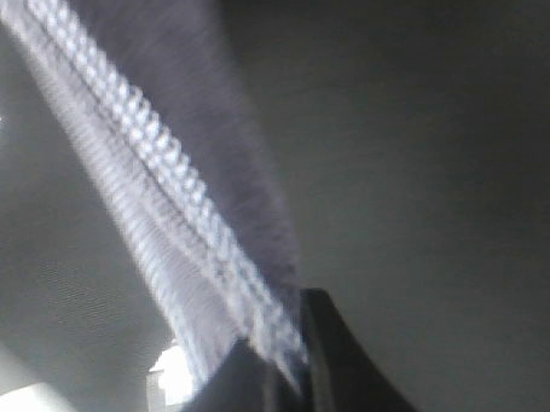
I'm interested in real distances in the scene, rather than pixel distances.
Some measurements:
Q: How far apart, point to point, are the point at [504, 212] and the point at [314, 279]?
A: Approx. 106 mm
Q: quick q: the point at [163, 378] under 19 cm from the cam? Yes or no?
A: No
